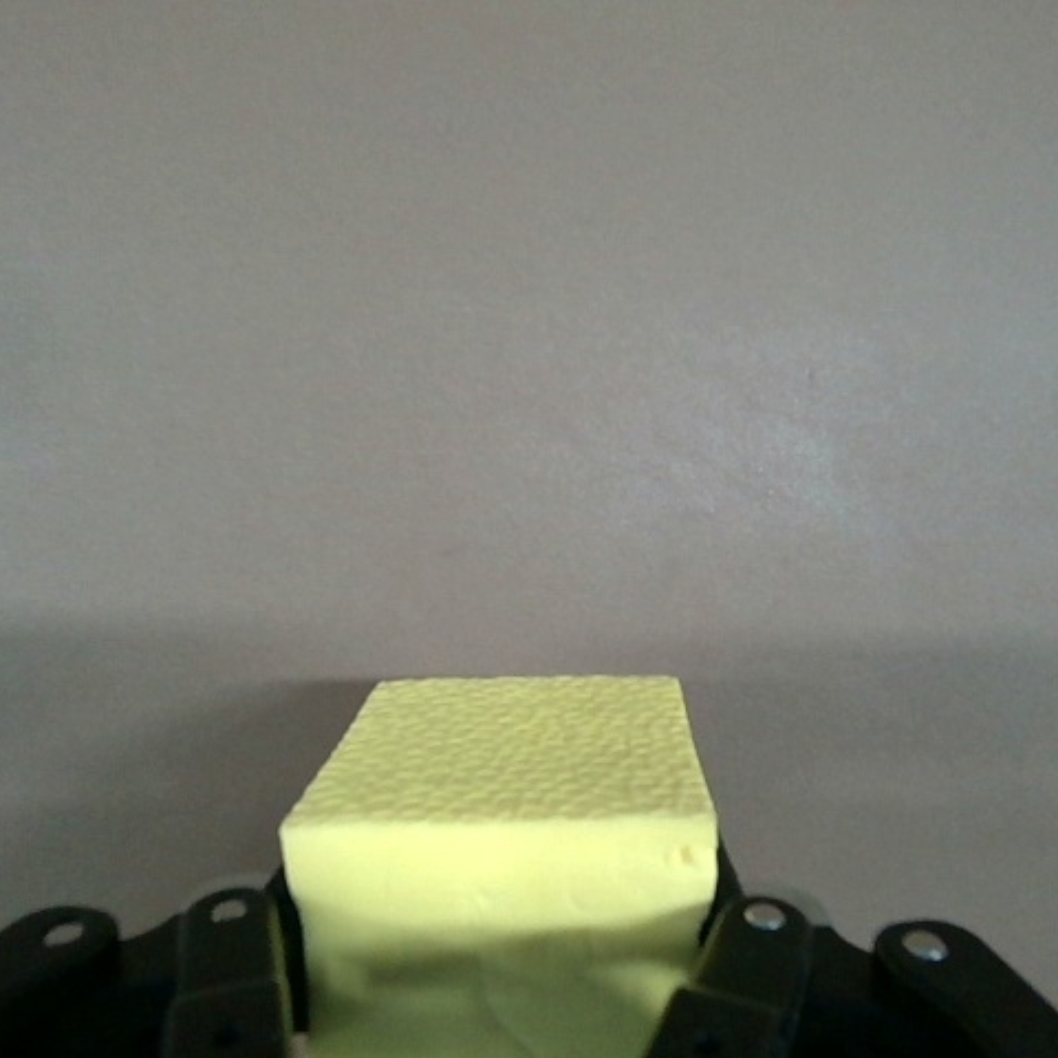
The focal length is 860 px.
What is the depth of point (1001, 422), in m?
0.254
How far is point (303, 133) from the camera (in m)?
0.217
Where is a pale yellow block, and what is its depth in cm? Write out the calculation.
Location: (501, 847)
Edges: (287, 867), (715, 867)
Span in pixels = 715 - 287 = 428 px
Real span ~ 5.7 cm
Distance from the camera = focal length * real span / span in pixels = 860 * 5.7 / 428 = 11.5 cm
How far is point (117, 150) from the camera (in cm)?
20.8
